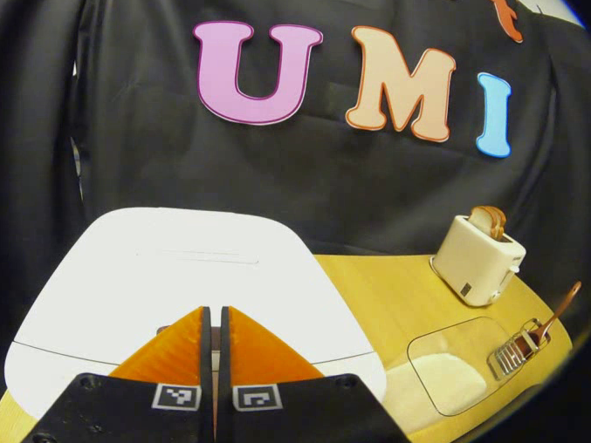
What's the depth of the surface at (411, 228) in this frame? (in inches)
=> 31.4 inches
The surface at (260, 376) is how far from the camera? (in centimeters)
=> 9.0 centimeters
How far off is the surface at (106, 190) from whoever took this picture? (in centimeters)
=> 57.3 centimeters
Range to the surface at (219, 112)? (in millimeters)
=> 568 millimeters
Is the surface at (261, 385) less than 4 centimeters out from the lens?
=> No
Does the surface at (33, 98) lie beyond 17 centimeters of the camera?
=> Yes
